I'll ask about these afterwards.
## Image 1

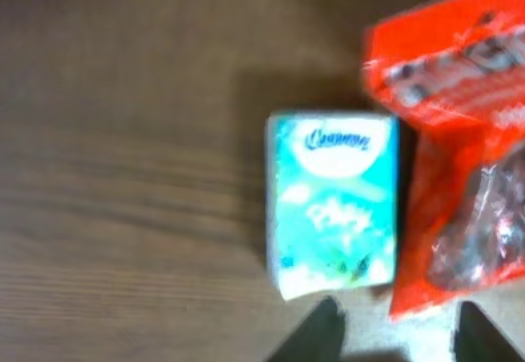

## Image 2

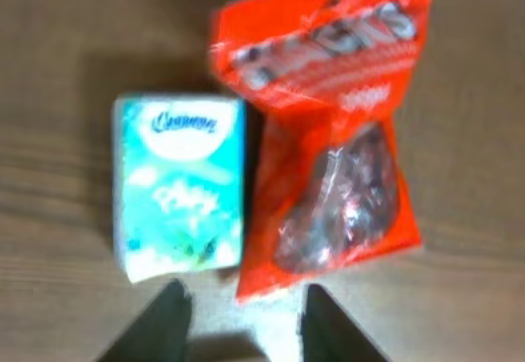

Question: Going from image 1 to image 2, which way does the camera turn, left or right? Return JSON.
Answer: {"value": "right"}

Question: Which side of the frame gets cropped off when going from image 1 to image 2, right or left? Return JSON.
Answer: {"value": "left"}

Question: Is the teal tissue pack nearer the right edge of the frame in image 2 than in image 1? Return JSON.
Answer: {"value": "no"}

